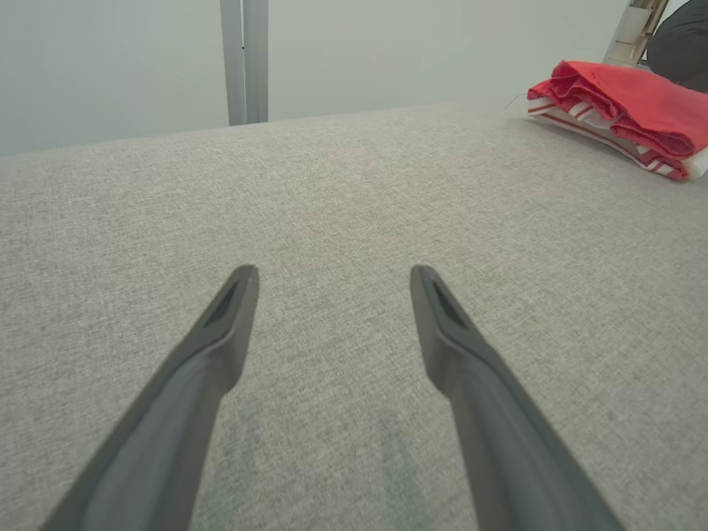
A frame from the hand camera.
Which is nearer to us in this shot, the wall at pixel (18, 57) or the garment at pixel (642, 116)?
Should be the garment.

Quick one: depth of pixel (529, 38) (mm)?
Around 906 mm.

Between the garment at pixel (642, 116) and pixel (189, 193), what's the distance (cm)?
It comes to 37.9 cm.

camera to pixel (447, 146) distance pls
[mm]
Approximately 326 mm.

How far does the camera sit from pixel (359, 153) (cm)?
Looks like 29.2 cm.

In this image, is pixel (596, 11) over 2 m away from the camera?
no

